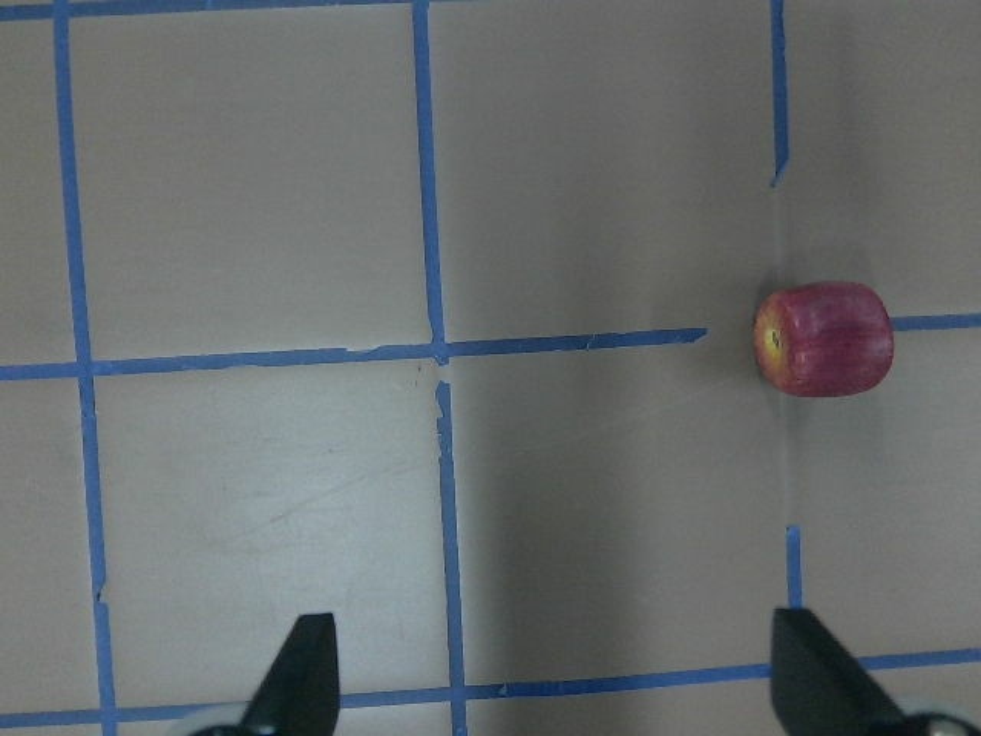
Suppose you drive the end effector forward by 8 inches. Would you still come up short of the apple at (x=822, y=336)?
yep
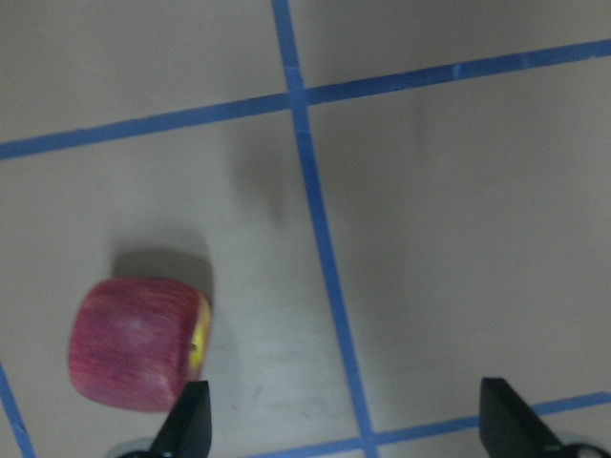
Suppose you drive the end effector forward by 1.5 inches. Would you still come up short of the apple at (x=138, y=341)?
yep
